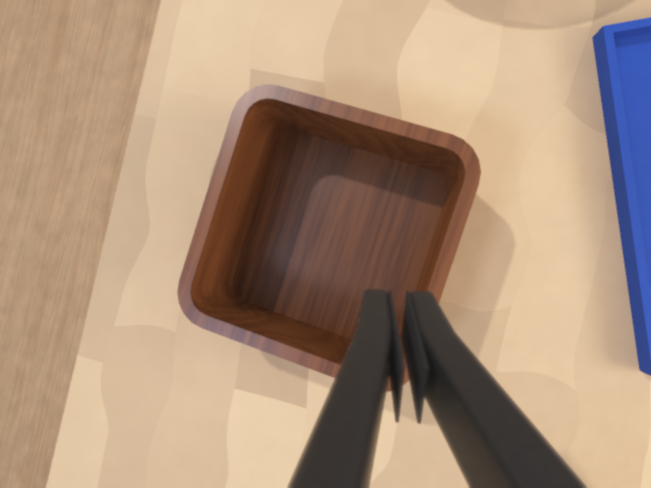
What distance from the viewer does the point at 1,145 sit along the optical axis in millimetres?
1374

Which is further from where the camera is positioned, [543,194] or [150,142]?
[150,142]

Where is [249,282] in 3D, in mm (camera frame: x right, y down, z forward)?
(-55, 28, 312)

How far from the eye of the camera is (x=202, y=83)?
32.2 centimetres

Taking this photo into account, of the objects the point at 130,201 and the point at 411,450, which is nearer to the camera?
the point at 411,450

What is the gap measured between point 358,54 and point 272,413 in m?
0.26

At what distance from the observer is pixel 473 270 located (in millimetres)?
292

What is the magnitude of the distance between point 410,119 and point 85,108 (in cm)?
134.7

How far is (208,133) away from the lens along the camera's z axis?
1.052 feet

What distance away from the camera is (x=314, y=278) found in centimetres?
30.5

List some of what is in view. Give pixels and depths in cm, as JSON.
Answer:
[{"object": "bin", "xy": [321, 223], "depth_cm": 30.5}]

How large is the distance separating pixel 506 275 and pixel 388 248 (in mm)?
80

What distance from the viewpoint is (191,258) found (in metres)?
0.25

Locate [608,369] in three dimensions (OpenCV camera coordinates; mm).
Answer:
(184, 81, 280)

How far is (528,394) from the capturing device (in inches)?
11.29

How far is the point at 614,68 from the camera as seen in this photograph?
0.27 metres

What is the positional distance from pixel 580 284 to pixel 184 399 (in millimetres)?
288

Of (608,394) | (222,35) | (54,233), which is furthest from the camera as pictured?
(54,233)
